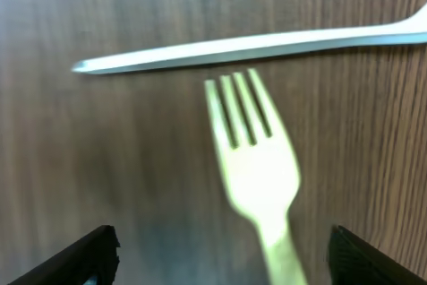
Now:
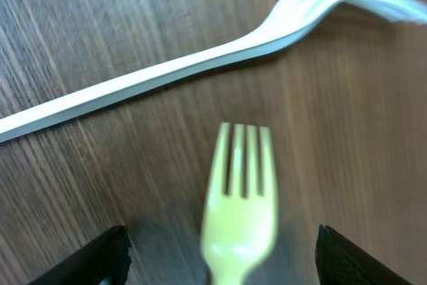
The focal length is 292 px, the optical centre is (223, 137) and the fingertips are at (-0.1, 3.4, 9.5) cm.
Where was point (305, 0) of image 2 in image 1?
out of view
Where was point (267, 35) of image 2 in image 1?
[416, 26]
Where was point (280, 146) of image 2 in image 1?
[391, 131]
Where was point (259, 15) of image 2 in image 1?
[411, 7]
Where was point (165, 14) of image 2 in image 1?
out of view
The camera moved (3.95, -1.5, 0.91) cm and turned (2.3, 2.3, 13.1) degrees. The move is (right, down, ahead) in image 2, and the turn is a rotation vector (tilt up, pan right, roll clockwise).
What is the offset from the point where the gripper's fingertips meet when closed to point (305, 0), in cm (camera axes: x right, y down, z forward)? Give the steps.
Match in image 1: out of view, so can't triangulate
Estimated depth: about 9.6 cm
Right of the camera = (x - centre x) * depth / focal length = (305 - 223) * 9.6 / 292 = 2.7 cm
Down from the camera = (y - centre y) * depth / focal length = (0 - 137) * 9.6 / 292 = -4.5 cm
Offset = (right, down, depth) - fingertips = (2.7, -4.5, 9.6) - (-0.1, 3.4, 9.5) = (2.8, -7.9, 0.1) cm
Between the fingers? no
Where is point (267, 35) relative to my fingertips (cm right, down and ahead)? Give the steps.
Match in image 1: (416, 26)
Lens distortion: small
With the camera's turn undone = (416, 26) rotated by (-2.3, -2.3, -13.1) degrees = (369, 4)
Parallax in x = 369 - 267 = 102 px
Pixels from centre = 369 - 223 = 146 px
Depth = (focal length * move right - pixels from centre * move ahead) / parallax = (292 * 3.95 - 146 * 0.91) / 102 = (1153.4 - 132.86) / 102 = 1020.54 / 102 = 10.0 cm
Right of the camera = (x - centre x) * depth / focal length = (267 - 223) * 10.0 / 292 = 1.5 cm
Down from the camera = (y - centre y) * depth / focal length = (35 - 137) * 10.0 / 292 = -3.5 cm
Offset = (right, down, depth) - fingertips = (1.5, -3.5, 10.0) - (-0.1, 3.4, 9.5) = (1.6, -6.9, 0.5) cm
Between the fingers? no
